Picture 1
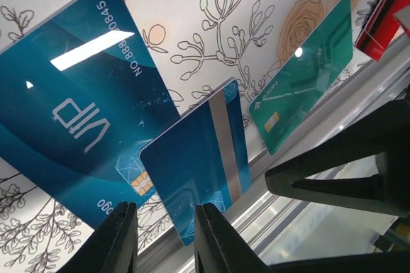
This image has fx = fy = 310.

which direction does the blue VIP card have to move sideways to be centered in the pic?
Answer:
right
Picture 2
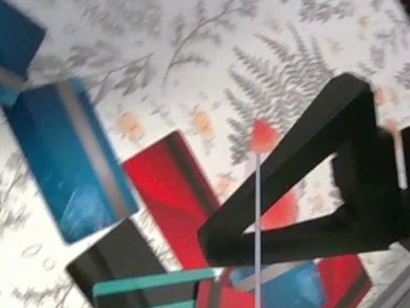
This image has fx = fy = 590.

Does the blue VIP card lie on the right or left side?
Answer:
left
